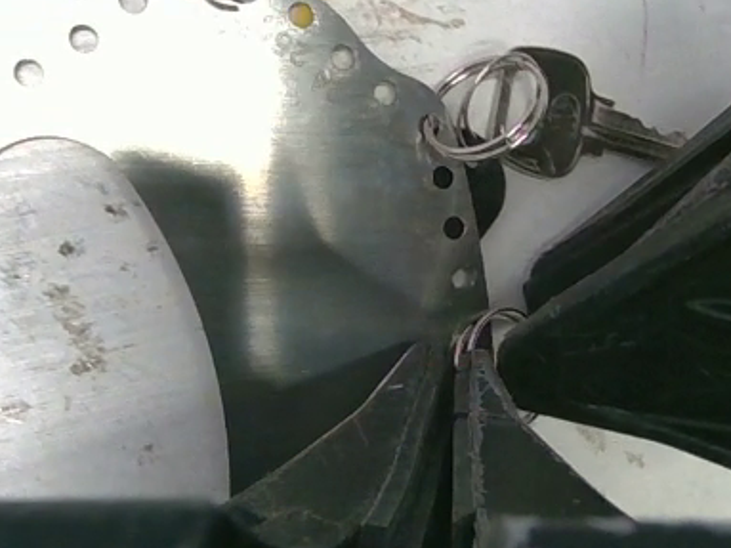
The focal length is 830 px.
Work out how far the spot at pixel [174, 354] is from the spot at pixel [279, 268]. (Unit: inches) Number only. Answer: 0.9
Which is closer: the spot at pixel [523, 56], the spot at pixel [4, 149]? Answer: spot at pixel [4, 149]
Guess how far the spot at pixel [174, 354] is from the lens. (Unit: inches) Number only. Answer: 5.7
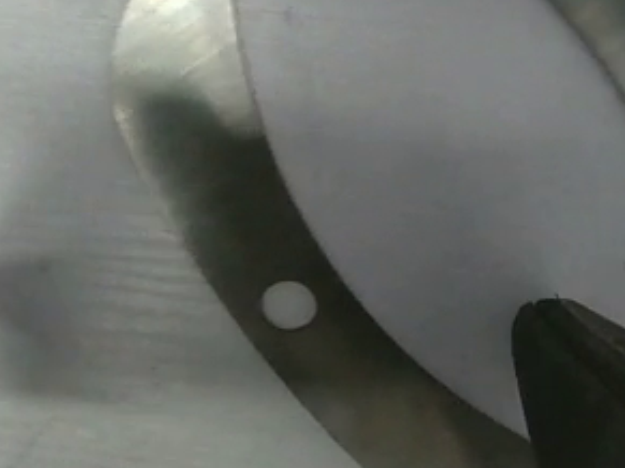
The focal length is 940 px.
Work out how far the spot at pixel [344, 106] is from the spot at pixel [422, 67]. (Unit: inches) Number only. Answer: 0.5
Guess how far the spot at pixel [385, 235] is from the lens. (Unit: inches) Number only. Answer: 5.9
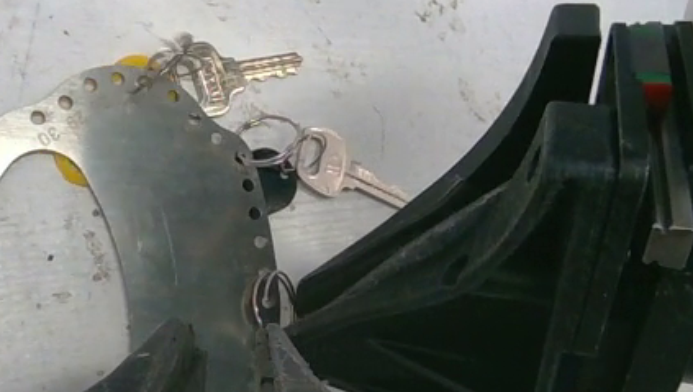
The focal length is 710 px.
Work out how far the spot at pixel [35, 77] is from the spot at pixel [357, 287]. (Unit: inches) Number only. Answer: 4.5
Guess how far the spot at pixel [357, 287] is from the lens. (Unit: inches) Number only. Answer: 7.7
